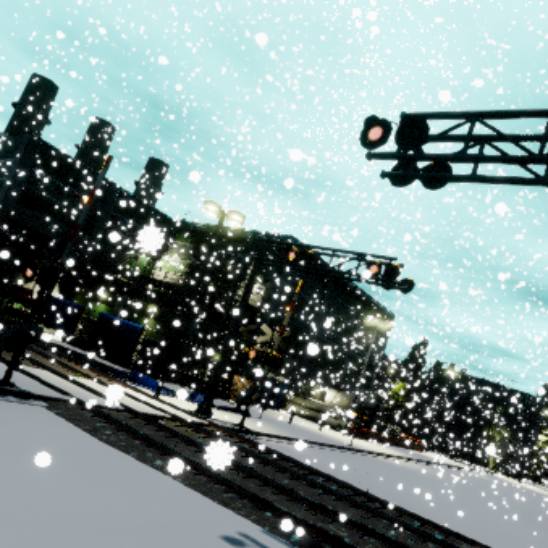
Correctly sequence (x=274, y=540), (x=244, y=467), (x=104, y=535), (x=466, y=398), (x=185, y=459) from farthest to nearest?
(x=466, y=398) > (x=244, y=467) > (x=185, y=459) > (x=274, y=540) > (x=104, y=535)

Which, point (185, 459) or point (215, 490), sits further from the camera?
point (185, 459)

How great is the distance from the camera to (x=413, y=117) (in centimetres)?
1003

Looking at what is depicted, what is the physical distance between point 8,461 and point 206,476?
4.67 meters

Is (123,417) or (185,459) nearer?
(185,459)

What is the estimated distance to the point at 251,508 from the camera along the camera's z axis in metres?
11.3

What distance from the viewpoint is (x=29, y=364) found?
22071 millimetres

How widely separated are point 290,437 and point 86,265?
2924cm

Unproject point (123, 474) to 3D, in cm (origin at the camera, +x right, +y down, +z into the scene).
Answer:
(-324, 441, 1114)

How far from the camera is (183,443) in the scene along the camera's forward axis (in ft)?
52.3

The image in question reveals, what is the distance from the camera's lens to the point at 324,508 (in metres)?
12.8

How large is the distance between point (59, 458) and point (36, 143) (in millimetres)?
39510

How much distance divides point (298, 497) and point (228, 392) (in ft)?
81.9

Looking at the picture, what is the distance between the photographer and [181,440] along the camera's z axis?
53.4ft

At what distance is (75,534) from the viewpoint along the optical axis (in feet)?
24.1

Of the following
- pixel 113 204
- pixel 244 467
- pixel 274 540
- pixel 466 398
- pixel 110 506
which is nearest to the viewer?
pixel 110 506

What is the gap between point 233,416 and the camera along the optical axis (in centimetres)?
2788

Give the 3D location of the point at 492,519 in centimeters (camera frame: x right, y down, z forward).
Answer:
(1018, 1150, 2251)

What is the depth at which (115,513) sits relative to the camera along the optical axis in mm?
8666

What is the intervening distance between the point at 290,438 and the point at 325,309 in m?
26.4

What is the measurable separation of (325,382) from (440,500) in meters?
31.5

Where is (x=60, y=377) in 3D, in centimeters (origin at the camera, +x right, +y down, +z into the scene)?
(-844, 424, 2094)

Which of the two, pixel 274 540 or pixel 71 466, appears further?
pixel 71 466
